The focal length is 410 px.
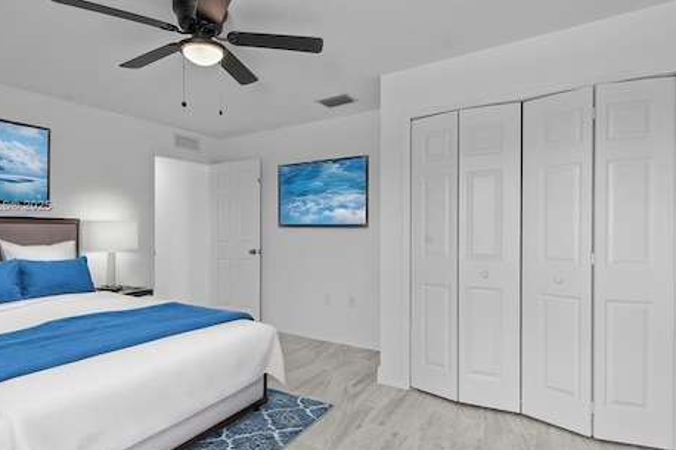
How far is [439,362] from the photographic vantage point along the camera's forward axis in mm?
3137

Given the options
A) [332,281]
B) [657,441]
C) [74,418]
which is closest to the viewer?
[74,418]

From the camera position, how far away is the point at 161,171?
6175 mm

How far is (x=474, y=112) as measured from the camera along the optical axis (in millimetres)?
2943

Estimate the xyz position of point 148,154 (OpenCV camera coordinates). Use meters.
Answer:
(-2.22, -0.83, 4.73)

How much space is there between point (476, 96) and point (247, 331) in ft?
7.46

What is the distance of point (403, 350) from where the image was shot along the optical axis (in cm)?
331

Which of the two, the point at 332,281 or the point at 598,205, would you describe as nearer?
the point at 598,205

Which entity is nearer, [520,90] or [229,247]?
[520,90]

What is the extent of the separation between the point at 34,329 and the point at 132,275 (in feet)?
7.32

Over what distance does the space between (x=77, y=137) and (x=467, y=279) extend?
3.94 metres

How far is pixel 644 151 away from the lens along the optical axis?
2.36 metres

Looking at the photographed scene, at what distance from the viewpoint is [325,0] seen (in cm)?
226

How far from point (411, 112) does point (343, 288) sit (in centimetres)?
211

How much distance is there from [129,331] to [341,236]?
251cm

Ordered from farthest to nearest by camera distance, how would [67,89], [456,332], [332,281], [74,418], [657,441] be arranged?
[332,281] > [67,89] > [456,332] > [657,441] > [74,418]

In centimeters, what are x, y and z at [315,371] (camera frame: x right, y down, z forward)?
(-20, 128, 367)

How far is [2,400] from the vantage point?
1572 millimetres

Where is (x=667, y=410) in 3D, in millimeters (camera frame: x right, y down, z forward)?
(1847, 1037, 2354)

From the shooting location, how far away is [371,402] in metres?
3.05

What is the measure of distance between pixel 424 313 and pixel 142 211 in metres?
3.38

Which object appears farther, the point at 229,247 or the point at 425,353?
the point at 229,247

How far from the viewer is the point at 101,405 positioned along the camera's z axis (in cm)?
179
